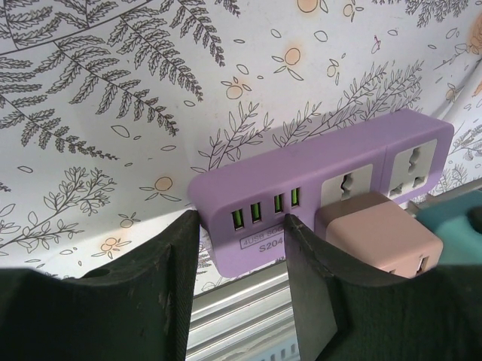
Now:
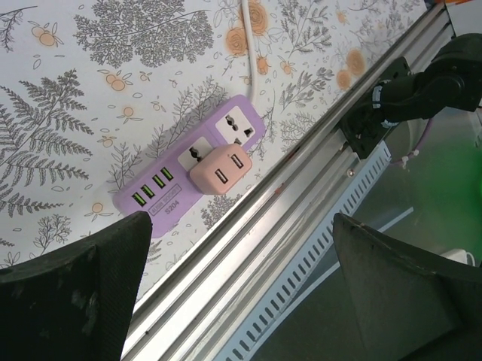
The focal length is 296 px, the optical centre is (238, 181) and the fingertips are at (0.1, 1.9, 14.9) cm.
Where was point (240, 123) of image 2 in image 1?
[420, 165]
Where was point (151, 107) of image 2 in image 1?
[326, 67]
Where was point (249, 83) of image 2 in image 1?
[449, 99]
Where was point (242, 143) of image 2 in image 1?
[402, 193]
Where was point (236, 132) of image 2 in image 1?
[408, 175]
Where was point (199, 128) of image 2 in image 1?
[372, 143]
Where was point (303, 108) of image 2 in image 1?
[467, 162]
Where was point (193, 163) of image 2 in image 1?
[335, 198]
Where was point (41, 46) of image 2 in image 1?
out of view
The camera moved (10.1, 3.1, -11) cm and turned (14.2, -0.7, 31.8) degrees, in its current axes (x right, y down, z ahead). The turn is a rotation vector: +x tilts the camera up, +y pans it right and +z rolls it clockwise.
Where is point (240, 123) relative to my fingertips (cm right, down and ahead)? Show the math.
Same point in image 1: (420, 165)
Lens distortion: small
Corrected for the turn = (420, 165) rotated by (-14.2, 0.7, -31.8) degrees = (405, 141)
Shift in x = 405 - 240 = 165 px
Pixels from centre = 405 - 238 = 167 px
Depth = (focal length * move right - pixels from centre * move ahead) / shift = (296 * 10.1 - 167 * (-11)) / 165 = (2989.6 - (-1837)) / 165 = 4826.6 / 165 = 29.3 cm
Right of the camera = (x - centre x) * depth / focal length = (240 - 238) * 29.3 / 296 = 0.2 cm
Down from the camera = (y - centre y) * depth / focal length = (123 - 181) * 29.3 / 296 = -5.7 cm
From the fingertips = (right, down, depth) - fingertips = (0.2, -5.7, 29.3) - (0.1, 1.9, 14.9) = (0.1, -7.6, 14.4) cm
Is that point where the fingertips would close? no
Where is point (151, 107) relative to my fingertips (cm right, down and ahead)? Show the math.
Same point in image 1: (326, 67)
Lens distortion: small
Corrected for the turn = (326, 67) rotated by (-14.2, 0.7, -31.8) degrees = (274, 115)
Shift in x = 274 - 151 = 123 px
Pixels from centre = 274 - 238 = 36 px
Depth = (focal length * move right - pixels from centre * move ahead) / shift = (296 * 10.1 - 36 * (-11)) / 123 = (2989.6 - (-396)) / 123 = 3385.6 / 123 = 27.5 cm
Right of the camera = (x - centre x) * depth / focal length = (151 - 238) * 27.5 / 296 = -8.1 cm
Down from the camera = (y - centre y) * depth / focal length = (107 - 181) * 27.5 / 296 = -6.9 cm
From the fingertips = (right, down, depth) - fingertips = (-8.1, -6.9, 27.5) - (0.1, 1.9, 14.9) = (-8.2, -8.8, 12.6) cm
Is that point where the fingertips would close? no
